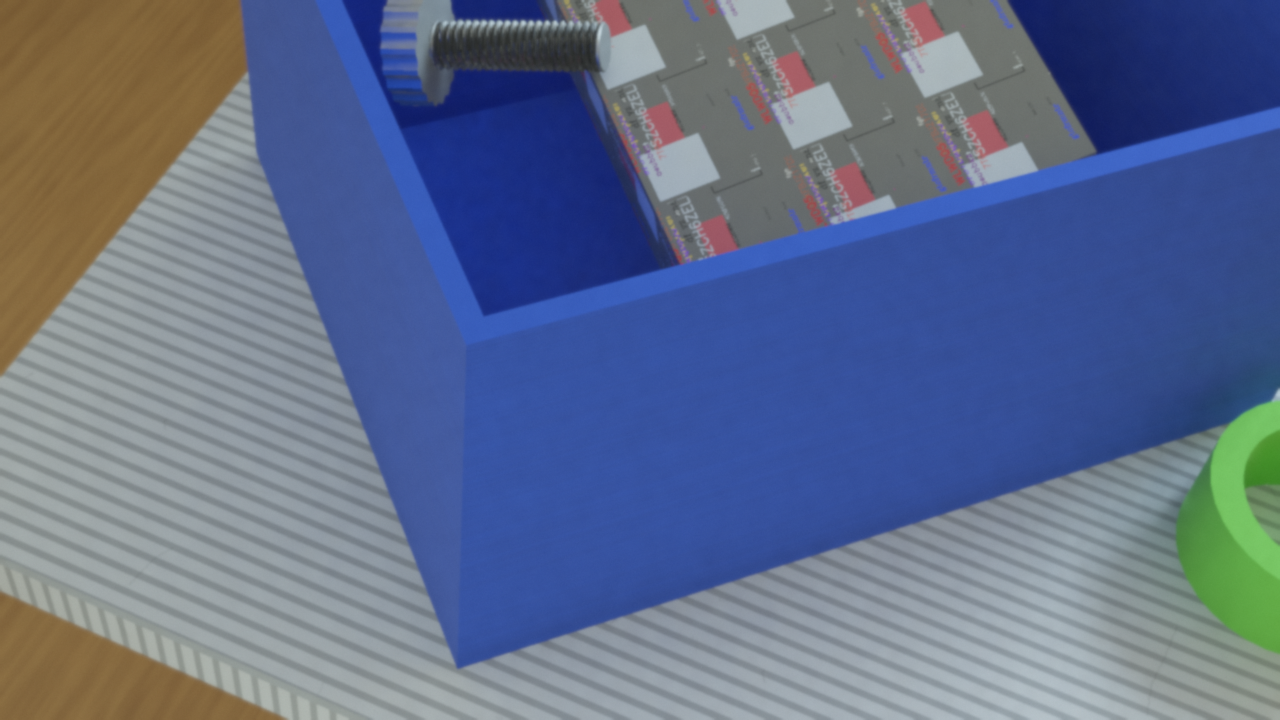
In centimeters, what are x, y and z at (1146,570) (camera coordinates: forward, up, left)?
(84.4, -9.2, -22.2)

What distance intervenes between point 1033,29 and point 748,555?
0.348 meters

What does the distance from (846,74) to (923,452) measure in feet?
0.534

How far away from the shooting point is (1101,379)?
0.807 metres

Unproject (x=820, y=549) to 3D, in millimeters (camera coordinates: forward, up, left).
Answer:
(831, -82, -78)

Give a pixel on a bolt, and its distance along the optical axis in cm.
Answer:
(449,46), 74.7 cm

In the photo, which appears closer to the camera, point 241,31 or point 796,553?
point 796,553

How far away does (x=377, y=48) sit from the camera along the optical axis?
907mm

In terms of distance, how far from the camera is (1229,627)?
82.9cm

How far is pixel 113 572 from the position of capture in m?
0.798

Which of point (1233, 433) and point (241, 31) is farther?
point (241, 31)

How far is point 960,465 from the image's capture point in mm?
819

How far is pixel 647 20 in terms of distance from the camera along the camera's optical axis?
0.758 m

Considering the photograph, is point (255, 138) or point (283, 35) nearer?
point (283, 35)

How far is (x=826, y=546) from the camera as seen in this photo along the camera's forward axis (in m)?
0.831

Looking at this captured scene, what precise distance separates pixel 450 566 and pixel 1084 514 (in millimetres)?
297

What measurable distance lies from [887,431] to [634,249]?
20.3 cm

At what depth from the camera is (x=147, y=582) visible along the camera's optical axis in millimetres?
796
